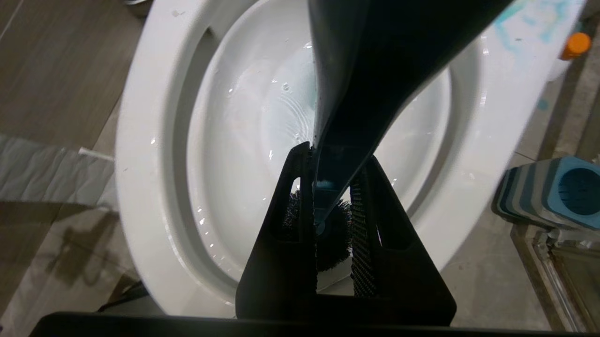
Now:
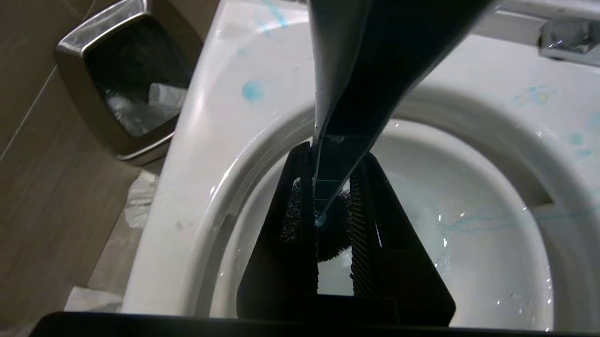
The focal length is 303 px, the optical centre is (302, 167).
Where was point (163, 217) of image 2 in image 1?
[163, 9]
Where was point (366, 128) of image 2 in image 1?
on the gripper
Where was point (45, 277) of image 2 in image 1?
[58, 129]
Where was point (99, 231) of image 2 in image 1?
[103, 103]
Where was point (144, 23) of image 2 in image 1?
out of view
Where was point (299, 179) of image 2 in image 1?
on the gripper
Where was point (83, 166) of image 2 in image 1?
[90, 33]
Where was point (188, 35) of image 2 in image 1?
out of view
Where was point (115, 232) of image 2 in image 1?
[116, 108]
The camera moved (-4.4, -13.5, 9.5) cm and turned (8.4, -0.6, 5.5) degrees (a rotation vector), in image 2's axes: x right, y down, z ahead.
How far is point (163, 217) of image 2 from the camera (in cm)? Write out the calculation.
Same point in image 1: (163, 9)
Lens distortion: small
With the camera's turn undone = (163, 9) rotated by (-8.4, 0.6, -5.5) degrees = (163, 75)
Parallax in y = 75 - 217 = -142 px
Pixels from centre = 75 - 167 = -92 px
Depth = (focal length * move down - pixels from centre * move ahead) / parallax = (303 * (-13.5) - (-92) * 9.5) / (-142) = (-4090.5 - (-874)) / (-142) = -3216.5 / (-142) = 22.7 cm
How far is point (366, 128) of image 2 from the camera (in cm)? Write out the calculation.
Same point in image 1: it moves with the camera, so can't triangulate
Depth by eye ≈ 7.0 cm
